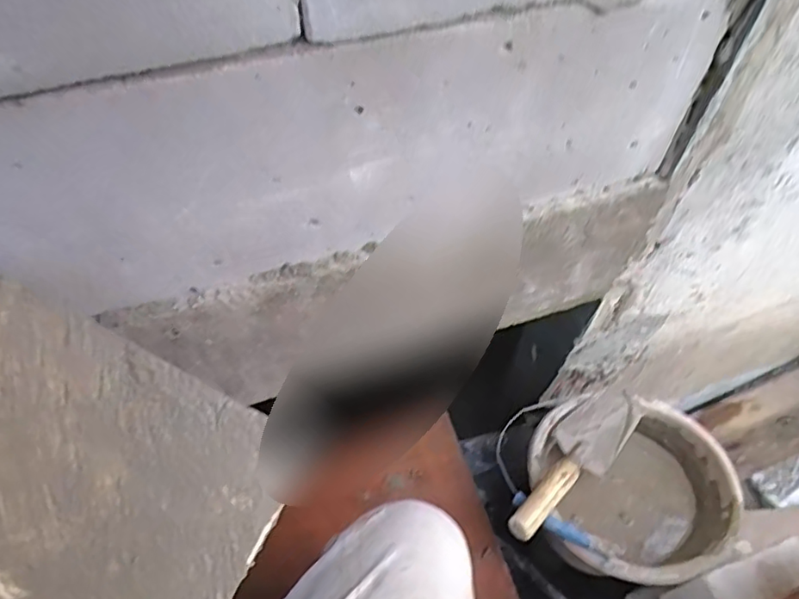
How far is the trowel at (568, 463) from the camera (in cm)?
80.1
